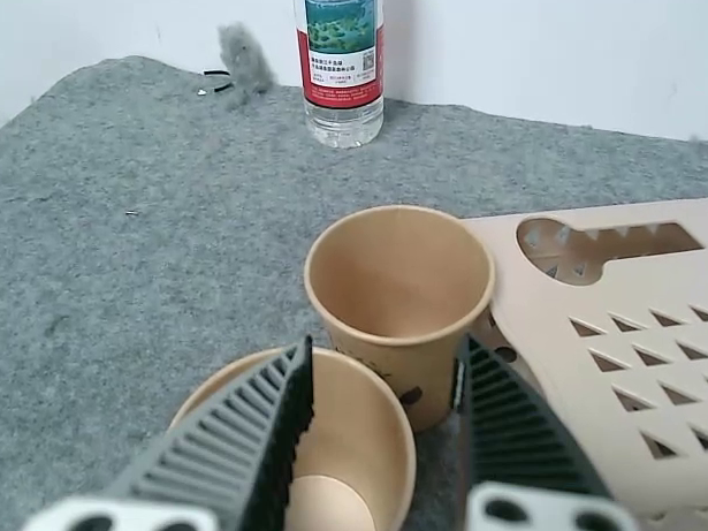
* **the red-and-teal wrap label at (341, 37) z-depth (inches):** 13.0
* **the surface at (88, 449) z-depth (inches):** 8.6
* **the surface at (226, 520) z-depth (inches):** 3.0
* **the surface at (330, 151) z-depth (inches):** 14.9
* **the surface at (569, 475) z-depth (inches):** 3.3
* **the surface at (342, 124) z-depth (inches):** 14.5
